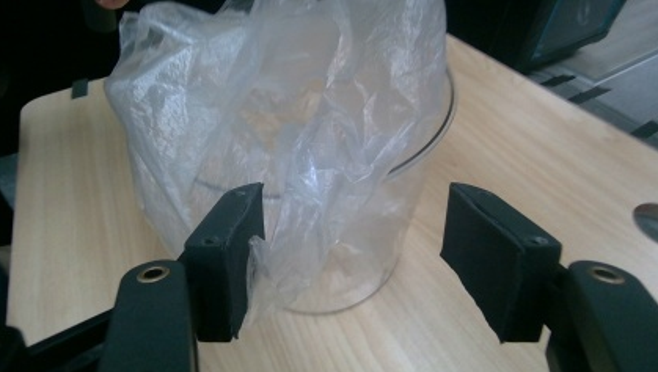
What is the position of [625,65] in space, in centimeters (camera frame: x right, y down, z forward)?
(136.3, -55.6, 156.4)

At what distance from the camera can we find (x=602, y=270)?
2.56 inches

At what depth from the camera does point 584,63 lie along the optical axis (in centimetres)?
158.1

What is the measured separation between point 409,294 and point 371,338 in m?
0.045

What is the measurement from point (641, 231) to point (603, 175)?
0.065 metres

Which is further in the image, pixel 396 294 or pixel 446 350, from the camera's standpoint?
pixel 396 294

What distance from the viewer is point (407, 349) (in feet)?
0.789

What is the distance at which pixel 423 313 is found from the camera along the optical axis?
0.256 meters

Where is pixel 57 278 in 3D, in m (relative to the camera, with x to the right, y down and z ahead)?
(-0.234, 0.080, 0.291)

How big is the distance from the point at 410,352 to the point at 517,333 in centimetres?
18.5

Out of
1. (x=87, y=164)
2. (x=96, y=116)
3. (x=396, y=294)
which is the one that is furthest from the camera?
(x=96, y=116)

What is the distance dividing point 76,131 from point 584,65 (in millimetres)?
1957

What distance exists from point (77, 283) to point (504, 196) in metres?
0.388

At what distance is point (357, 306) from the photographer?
0.858 ft

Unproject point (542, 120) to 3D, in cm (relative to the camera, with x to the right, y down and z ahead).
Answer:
(24.5, -7.6, 39.0)

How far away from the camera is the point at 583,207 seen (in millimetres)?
310

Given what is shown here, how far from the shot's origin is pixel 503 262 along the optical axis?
75mm

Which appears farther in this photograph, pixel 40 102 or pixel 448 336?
pixel 40 102

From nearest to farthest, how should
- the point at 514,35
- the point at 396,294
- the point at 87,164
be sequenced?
the point at 396,294 → the point at 87,164 → the point at 514,35

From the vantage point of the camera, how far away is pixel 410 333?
247mm

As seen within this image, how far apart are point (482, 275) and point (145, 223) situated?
12.64 inches

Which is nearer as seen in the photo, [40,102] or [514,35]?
[40,102]

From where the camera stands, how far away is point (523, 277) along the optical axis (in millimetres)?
71
